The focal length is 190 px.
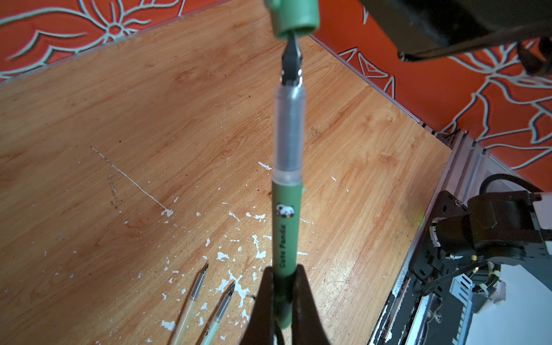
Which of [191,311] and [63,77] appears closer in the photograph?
[191,311]

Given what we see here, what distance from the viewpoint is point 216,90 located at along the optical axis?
422mm

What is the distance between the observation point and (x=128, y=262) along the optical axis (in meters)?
0.27

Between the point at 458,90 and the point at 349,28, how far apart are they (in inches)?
12.74

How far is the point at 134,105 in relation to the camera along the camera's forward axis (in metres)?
0.37

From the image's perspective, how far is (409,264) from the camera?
352 millimetres

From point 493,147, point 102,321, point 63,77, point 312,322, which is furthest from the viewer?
point 493,147

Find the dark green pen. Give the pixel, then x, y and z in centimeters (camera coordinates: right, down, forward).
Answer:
(288, 209), at (0.3, 1.5, 7.2)

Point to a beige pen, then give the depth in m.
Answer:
[194,295], 0.264 m

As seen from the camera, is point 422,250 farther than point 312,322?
Yes

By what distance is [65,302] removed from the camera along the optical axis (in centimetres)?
24.4

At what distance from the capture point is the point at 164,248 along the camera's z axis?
0.943 ft

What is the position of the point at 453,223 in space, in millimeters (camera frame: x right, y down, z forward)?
(302, 95, 340)

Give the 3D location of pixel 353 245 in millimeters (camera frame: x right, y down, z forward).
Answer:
(129, 131, 344)

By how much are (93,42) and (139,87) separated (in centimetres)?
16.6

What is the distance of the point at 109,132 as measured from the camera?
34.0 cm

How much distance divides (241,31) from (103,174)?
1.446ft

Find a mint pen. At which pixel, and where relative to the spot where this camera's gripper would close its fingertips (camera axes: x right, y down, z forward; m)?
(222, 305), offset (-0.080, 0.129, 0.173)

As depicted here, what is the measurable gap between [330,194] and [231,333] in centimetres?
25.6

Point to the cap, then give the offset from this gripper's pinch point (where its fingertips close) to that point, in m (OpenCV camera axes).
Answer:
(294,14), offset (0.005, -0.092, -0.038)

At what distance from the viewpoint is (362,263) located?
334 mm
